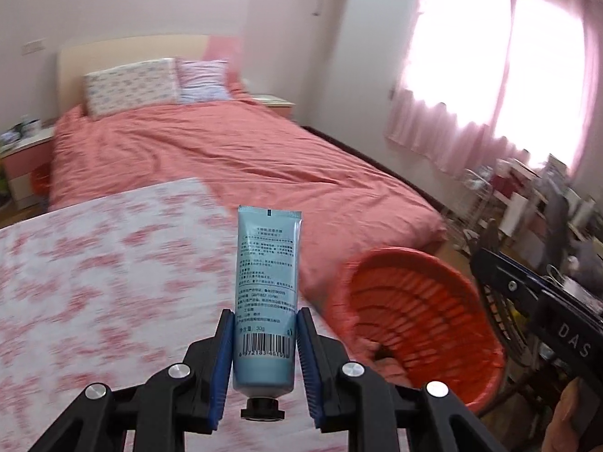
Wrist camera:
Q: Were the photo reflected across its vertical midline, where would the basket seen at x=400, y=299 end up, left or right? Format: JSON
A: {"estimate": "left"}
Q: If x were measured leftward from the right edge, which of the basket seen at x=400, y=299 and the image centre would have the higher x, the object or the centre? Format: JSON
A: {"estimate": "the centre"}
